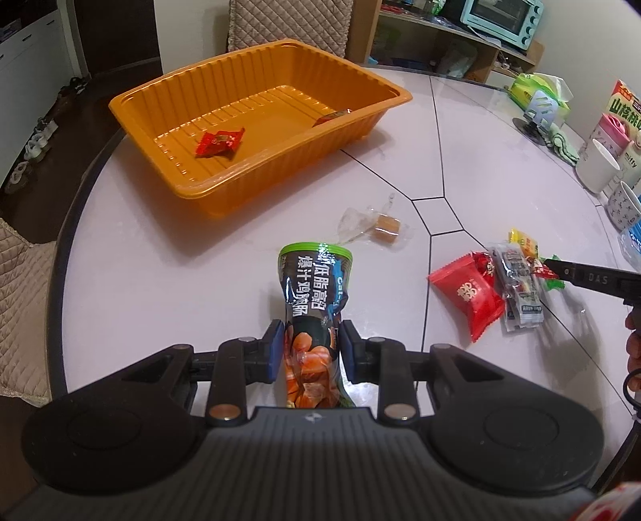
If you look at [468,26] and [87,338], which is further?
[468,26]

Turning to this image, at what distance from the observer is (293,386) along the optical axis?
13.3cm

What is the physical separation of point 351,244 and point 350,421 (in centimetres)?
20.0

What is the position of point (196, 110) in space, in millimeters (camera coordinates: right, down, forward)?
(-145, -176, 319)

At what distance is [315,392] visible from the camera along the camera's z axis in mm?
129

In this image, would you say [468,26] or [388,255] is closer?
[388,255]

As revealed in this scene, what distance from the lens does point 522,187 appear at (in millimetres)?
342

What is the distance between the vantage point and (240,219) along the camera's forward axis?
9.96 inches

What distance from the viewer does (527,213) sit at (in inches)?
12.33

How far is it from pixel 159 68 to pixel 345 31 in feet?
6.332

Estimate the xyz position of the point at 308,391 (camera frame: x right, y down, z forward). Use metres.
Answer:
(-0.002, 0.065, 0.130)

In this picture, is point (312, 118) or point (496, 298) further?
point (312, 118)

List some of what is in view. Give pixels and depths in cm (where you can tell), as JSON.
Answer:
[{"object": "orange tray", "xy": [256, 120], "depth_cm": 33.2}, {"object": "blue toaster oven", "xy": [500, 20]}, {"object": "worktop", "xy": [160, 280], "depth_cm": 21.3}]

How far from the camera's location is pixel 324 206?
27.1 cm

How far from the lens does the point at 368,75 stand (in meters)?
0.307

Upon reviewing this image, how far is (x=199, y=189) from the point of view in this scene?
176 mm

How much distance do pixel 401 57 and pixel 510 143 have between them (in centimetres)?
106.3

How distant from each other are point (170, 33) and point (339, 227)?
1254 mm
